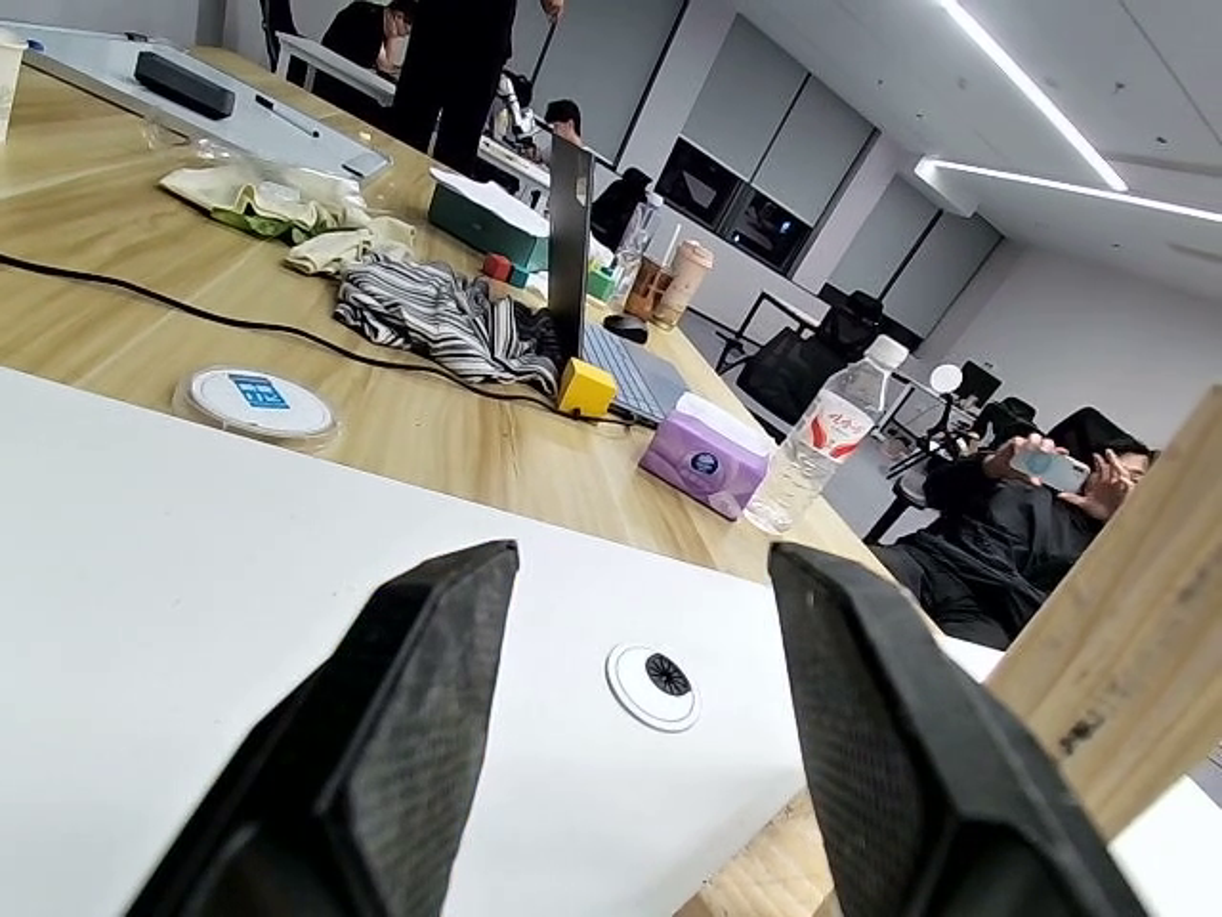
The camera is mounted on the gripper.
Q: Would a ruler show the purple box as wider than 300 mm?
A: no
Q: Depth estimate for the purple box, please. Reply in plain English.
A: Estimated at 592 mm.
